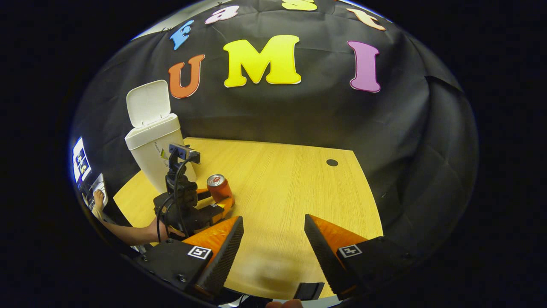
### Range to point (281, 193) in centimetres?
43.3 cm, roughly.

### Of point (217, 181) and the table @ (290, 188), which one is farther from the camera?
The table @ (290, 188) sits farther back.

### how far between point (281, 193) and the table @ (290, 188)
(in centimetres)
About 3.9 cm apart.

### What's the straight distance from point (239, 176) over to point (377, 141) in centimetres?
Estimated: 67.8 cm.

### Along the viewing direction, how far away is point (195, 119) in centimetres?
That's 70.0 cm.

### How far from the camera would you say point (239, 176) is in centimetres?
The depth is 50.5 cm.

